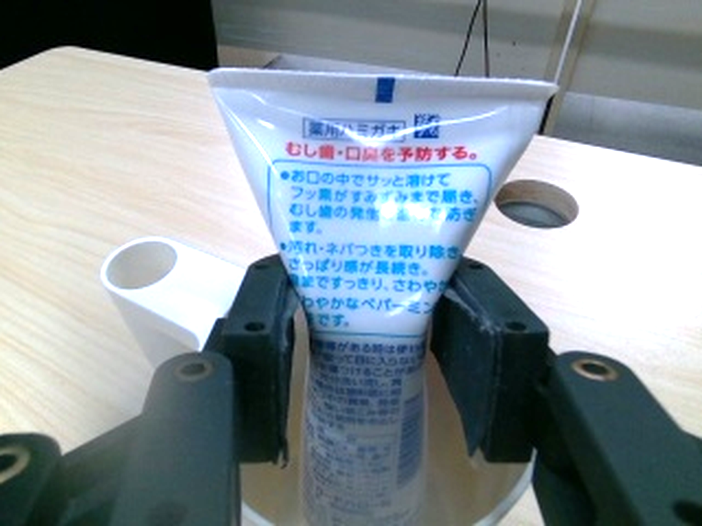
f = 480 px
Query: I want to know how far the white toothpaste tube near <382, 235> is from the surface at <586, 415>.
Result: 0.04 m
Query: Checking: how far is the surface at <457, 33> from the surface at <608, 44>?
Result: 0.39 m
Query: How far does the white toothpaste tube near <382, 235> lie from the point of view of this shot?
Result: 0.09 m
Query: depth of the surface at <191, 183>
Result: 0.33 m
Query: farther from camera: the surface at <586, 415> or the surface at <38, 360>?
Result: The surface at <38, 360>
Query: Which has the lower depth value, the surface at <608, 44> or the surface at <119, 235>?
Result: The surface at <119, 235>
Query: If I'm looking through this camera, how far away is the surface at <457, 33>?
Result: 1.38 m
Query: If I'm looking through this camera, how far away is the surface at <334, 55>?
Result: 1.56 m
